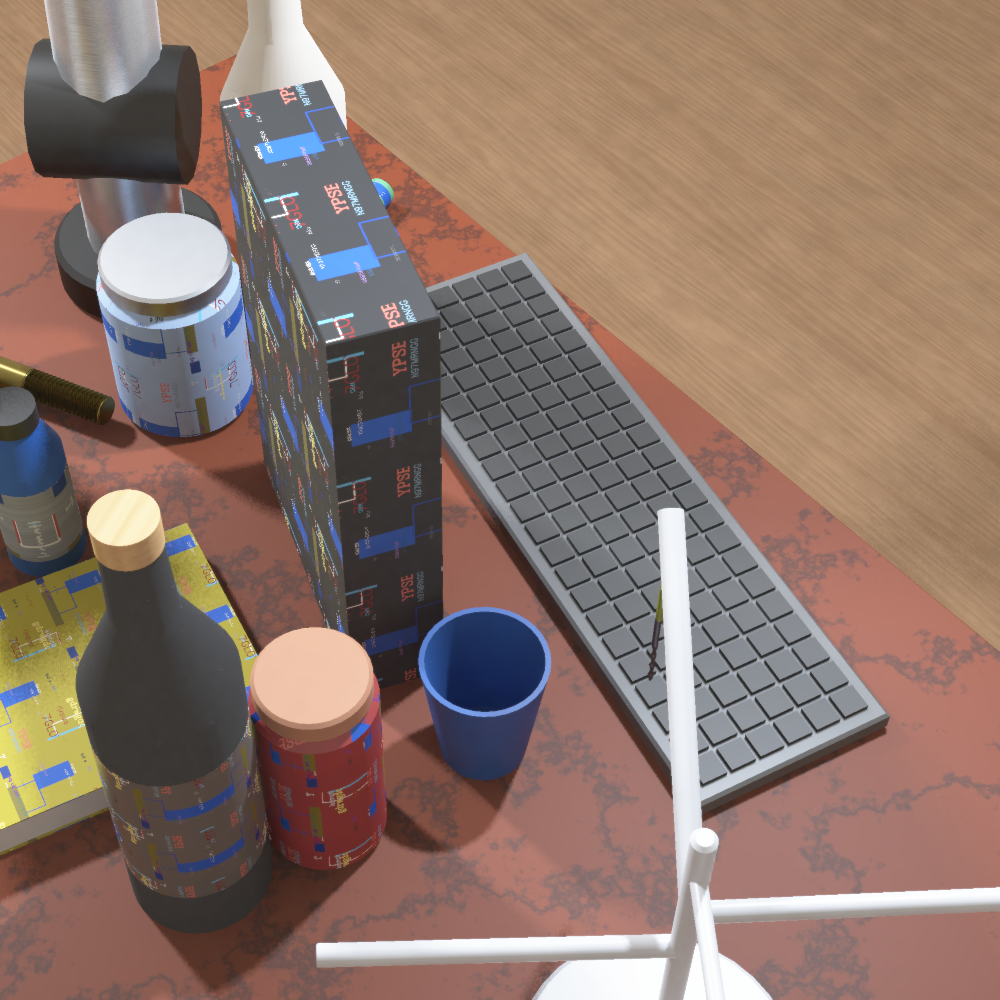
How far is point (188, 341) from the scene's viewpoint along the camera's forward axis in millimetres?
1110

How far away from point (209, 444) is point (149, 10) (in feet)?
0.893

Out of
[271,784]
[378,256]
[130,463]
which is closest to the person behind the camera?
[378,256]

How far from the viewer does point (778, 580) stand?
109.8cm

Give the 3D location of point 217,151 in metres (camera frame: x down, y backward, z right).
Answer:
(-0.261, -1.363, -0.211)

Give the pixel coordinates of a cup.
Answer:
(484,679)

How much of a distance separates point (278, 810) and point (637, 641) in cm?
24.4

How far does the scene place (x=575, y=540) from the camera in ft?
3.645

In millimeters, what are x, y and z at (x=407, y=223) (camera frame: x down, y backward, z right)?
(-200, -1316, -67)

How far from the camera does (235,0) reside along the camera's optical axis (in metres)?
2.753

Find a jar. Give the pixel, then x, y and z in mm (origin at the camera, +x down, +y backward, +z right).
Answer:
(319, 747), at (121, -888, -88)

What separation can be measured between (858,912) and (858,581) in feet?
1.208

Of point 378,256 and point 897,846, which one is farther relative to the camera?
point 897,846

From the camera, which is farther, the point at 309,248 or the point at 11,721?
the point at 11,721

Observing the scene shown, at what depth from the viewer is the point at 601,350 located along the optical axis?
1.218 metres

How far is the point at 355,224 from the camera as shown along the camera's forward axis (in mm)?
884

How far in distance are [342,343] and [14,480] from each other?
11.61 inches

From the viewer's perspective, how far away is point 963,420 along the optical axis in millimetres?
2232

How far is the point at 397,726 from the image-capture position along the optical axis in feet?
3.424
